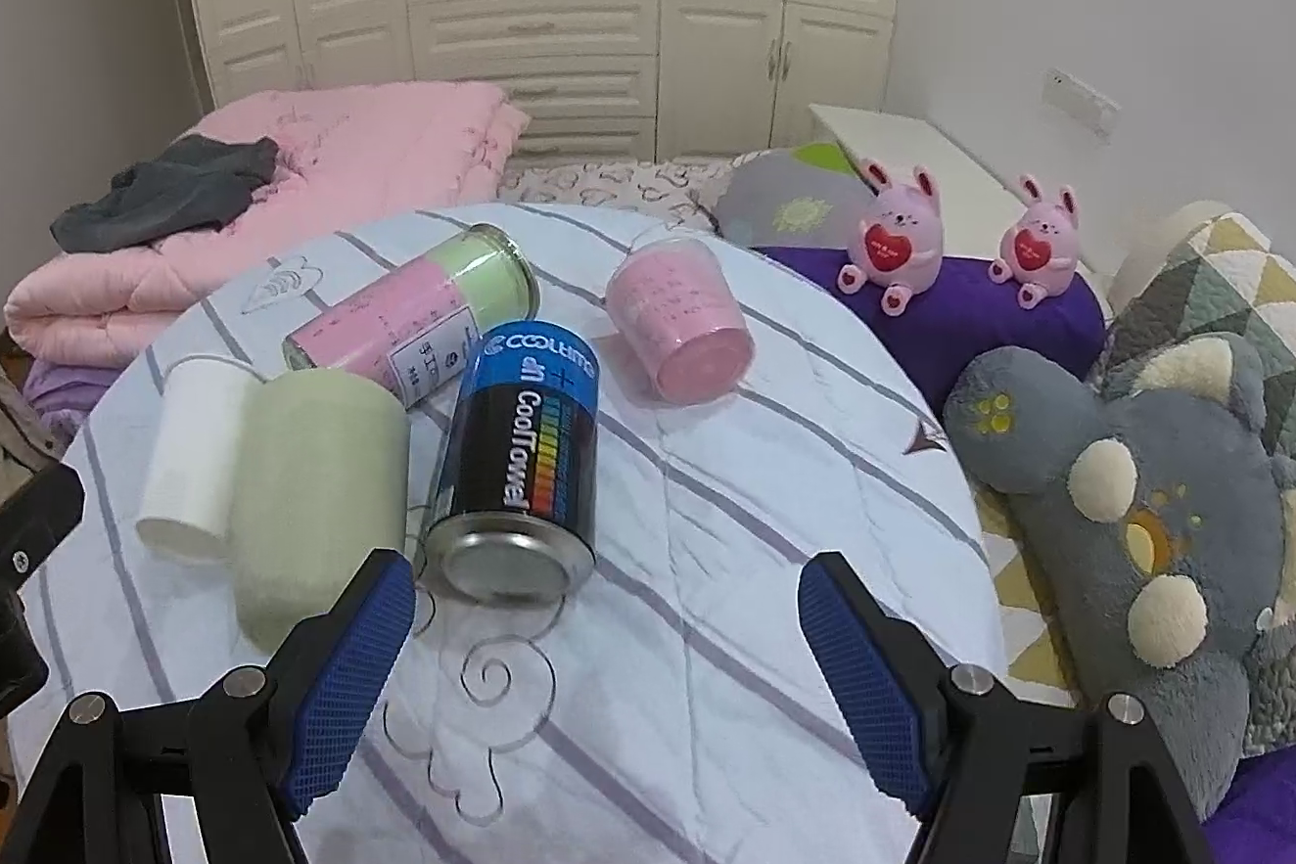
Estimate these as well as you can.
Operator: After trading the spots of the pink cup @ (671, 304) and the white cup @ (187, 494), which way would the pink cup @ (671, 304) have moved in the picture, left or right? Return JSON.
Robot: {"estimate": "left"}
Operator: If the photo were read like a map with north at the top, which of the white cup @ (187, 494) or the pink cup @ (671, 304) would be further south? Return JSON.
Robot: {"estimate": "the white cup"}
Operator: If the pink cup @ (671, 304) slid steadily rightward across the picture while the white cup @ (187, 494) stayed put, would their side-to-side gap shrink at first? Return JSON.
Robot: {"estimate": "no"}
